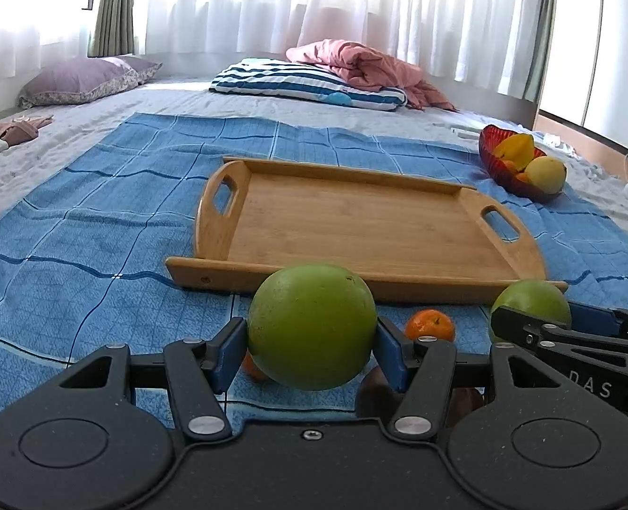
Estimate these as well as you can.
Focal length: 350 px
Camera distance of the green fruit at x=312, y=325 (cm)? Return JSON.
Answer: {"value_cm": 12.6}
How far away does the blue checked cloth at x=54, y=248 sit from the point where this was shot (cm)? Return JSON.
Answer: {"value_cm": 27.3}
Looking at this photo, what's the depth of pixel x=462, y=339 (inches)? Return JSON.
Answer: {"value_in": 9.9}
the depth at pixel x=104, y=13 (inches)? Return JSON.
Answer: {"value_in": 43.2}
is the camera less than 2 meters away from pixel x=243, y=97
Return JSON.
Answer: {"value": true}
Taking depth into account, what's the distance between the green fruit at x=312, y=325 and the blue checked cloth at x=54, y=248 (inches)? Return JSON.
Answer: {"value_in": 11.5}
